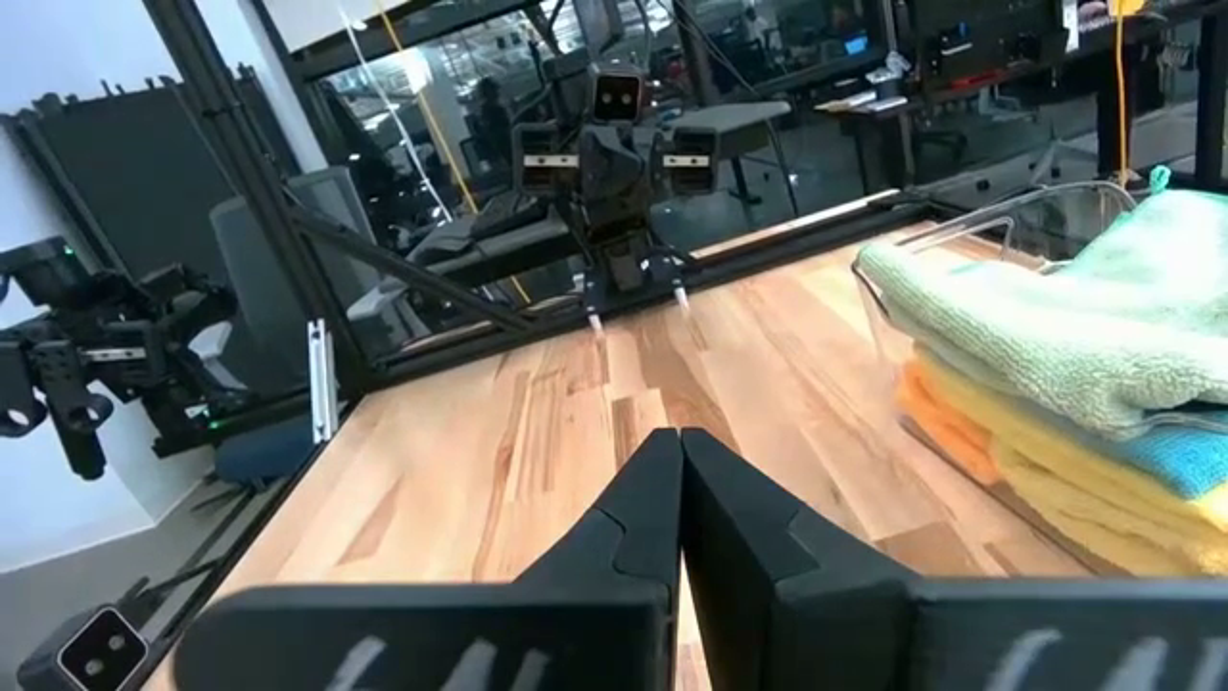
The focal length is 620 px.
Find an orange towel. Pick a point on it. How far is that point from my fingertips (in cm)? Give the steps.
Where the fingertips would meet: pixel (687, 452), depth: about 10.9 cm
Orange towel: pixel (952, 430), depth: about 35.1 cm
Forward = object depth - fingertip depth = 35.1 - 10.9 = 24.2 cm
Right of the fingertips: about 17.4 cm
Down from the fingertips: about 2.9 cm
Total distance = sqrt(forward^2 + right^2 + down^2) = sqrt(24.2^2 + 17.4^2 + 2.9^2) = 29.9 cm
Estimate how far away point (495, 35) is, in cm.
353.6
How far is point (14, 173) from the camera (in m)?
2.406
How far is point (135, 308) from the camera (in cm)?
71.0
